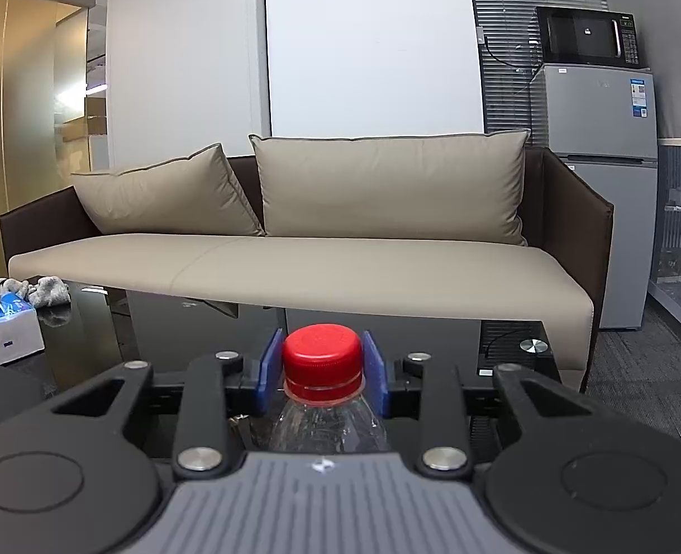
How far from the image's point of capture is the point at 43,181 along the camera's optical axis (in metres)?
2.76

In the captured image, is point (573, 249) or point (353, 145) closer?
point (573, 249)

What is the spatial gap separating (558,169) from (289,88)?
113.4cm

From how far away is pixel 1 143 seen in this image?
228.0 cm

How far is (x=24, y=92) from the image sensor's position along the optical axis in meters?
2.39

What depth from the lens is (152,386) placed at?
0.09 metres

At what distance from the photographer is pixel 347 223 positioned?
1.36m

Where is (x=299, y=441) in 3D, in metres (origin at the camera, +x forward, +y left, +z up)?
(0.135, 0.014, -0.057)

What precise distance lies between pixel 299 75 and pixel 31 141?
2.56 meters

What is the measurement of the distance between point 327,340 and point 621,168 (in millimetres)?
1550

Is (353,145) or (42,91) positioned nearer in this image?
(353,145)

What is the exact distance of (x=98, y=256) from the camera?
123.8 centimetres

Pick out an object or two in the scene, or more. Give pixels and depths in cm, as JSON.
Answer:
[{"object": "microwave", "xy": [587, 36], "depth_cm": 121.4}, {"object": "small grey fridge", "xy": [600, 178], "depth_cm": 126.3}, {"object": "beige sofa", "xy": [304, 268], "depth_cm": 105.1}, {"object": "tissue box", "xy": [5, 323], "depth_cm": 45.4}, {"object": "red cap", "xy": [322, 353], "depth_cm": 13.2}]

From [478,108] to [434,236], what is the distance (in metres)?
0.58

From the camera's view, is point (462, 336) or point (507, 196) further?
point (507, 196)

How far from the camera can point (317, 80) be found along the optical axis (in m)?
1.58

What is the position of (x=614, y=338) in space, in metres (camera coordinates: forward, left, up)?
(1.335, -1.052, -0.258)

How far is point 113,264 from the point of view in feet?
3.78
